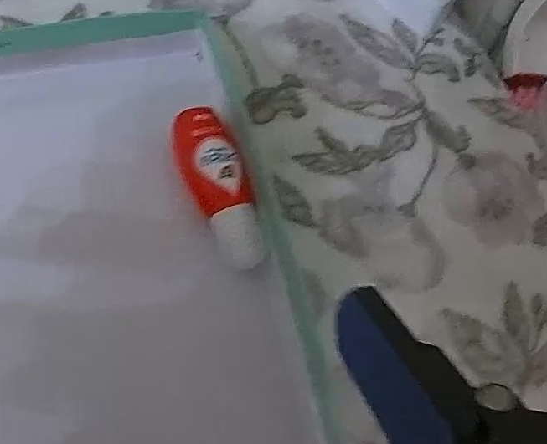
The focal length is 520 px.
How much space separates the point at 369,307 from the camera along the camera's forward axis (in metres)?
0.11

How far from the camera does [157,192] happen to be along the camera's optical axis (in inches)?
8.84

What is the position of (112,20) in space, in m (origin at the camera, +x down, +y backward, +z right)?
(-0.101, -0.234, -0.078)

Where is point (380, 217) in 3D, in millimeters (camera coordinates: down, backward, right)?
(-1, -249, 53)

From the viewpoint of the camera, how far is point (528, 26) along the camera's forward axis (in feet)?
1.02

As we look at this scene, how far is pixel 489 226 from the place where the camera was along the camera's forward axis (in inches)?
10.32

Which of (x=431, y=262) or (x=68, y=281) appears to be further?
(x=431, y=262)

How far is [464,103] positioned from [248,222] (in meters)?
0.17

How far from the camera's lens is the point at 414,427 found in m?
0.09

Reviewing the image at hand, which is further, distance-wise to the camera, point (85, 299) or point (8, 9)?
point (8, 9)

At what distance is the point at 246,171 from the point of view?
0.22 metres

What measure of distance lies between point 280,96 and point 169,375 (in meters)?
0.15

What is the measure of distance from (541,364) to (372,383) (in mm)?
180

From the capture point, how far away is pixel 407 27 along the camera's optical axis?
1.058ft

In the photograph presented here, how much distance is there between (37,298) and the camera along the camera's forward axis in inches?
7.52

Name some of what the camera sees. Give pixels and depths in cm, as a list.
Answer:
- orange-and-white bottle (218, 184): 21.2 cm

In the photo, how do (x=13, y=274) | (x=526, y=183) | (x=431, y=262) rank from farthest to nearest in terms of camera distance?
1. (x=526, y=183)
2. (x=431, y=262)
3. (x=13, y=274)
